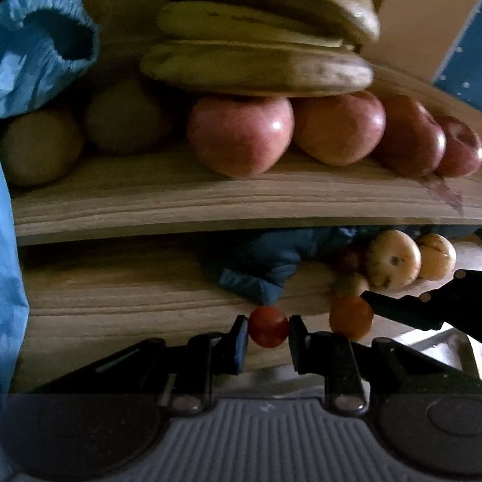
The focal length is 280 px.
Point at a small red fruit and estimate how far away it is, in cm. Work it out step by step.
Location: (268, 327)
Edges: (267, 348), (269, 306)
Apparent size = √((269 − 267)² + (348 − 306)²) = 42 px
Physical size ≈ 2.3 cm
Distance = focal length × physical size / apparent size = 280 × 2.3 / 42 = 15.3 cm
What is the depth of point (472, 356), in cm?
20.6
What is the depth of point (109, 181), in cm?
14.7
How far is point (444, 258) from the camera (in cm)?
22.3
